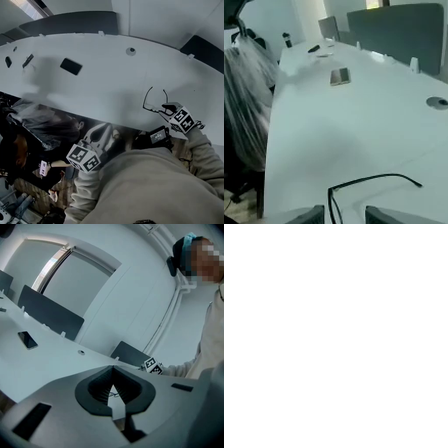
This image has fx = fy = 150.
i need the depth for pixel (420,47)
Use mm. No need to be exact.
519 mm.

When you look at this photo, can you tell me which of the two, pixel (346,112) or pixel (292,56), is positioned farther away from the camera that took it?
Pixel (292,56).

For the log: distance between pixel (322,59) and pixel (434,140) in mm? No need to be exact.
878 mm.

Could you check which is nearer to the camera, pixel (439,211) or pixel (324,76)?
Pixel (439,211).

